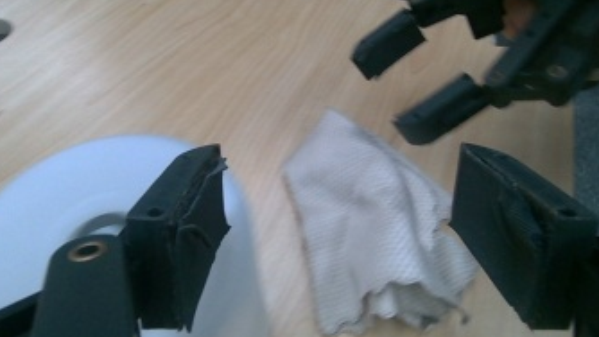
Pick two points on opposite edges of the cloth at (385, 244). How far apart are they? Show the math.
Physical size ≈ 12.9 cm
Opposite edges: (358, 125), (403, 321)
Size in pixels = √((403 − 358)² + (321 − 125)²) = 201 px
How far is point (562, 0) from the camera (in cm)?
16.3
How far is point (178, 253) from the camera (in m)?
0.070
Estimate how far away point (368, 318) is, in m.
0.212
